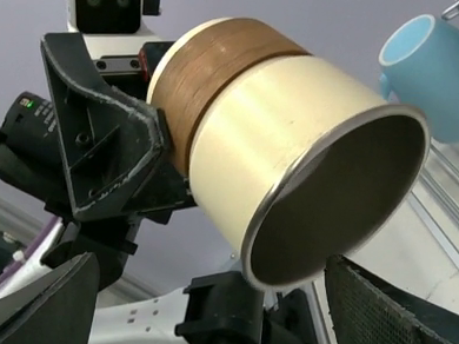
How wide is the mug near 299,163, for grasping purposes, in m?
0.066 m
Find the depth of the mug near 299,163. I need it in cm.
12.7 cm
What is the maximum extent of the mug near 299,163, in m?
0.102 m
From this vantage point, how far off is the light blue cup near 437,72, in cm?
39.1 cm
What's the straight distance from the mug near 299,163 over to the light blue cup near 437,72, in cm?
32.8 cm
